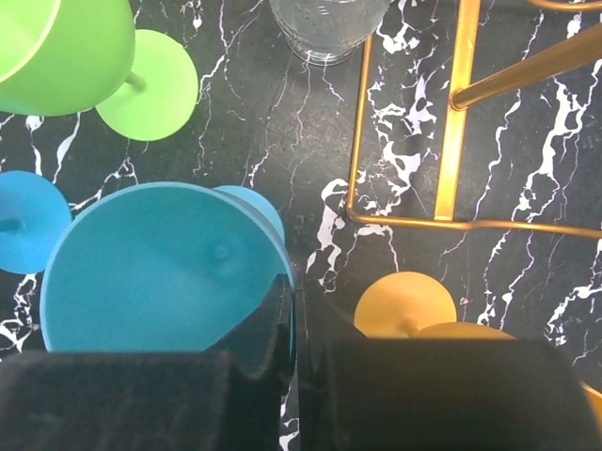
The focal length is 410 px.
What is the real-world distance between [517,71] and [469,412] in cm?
16.6

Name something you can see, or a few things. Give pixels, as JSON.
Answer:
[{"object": "gold wine glass rack", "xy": [456, 123]}, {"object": "teal wine glass", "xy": [154, 272]}]

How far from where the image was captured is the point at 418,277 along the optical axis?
0.29 meters

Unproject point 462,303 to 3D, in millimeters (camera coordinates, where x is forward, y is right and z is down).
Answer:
(298, 118, 58)

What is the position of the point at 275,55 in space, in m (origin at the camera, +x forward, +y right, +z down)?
(0.280, -0.018, -0.117)

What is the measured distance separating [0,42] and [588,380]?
1.386 feet

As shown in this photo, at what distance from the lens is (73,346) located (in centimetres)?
13.2

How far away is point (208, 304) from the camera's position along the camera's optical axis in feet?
0.63

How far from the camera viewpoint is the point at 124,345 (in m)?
0.15

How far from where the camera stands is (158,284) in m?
0.18

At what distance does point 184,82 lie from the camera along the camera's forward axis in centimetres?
28.0

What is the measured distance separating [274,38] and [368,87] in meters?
0.07

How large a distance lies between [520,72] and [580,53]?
1.38 inches

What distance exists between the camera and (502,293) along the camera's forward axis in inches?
11.70

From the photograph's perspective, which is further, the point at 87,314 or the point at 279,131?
the point at 279,131

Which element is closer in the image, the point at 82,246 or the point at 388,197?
the point at 82,246

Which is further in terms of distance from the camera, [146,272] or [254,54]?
[254,54]

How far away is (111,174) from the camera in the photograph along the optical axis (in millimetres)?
289
